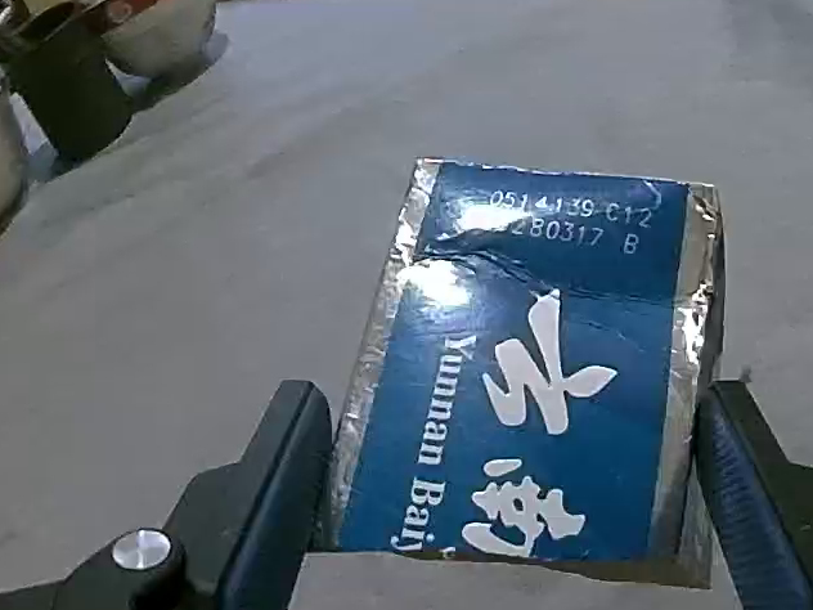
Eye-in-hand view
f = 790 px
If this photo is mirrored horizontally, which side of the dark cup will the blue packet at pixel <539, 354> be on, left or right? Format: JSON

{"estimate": "left"}

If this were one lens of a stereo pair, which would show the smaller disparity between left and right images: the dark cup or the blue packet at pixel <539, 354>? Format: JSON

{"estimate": "the dark cup"}

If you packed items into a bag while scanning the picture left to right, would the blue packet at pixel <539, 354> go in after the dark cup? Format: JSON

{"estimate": "yes"}

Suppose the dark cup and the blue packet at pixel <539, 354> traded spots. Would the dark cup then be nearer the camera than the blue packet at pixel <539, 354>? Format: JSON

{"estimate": "yes"}

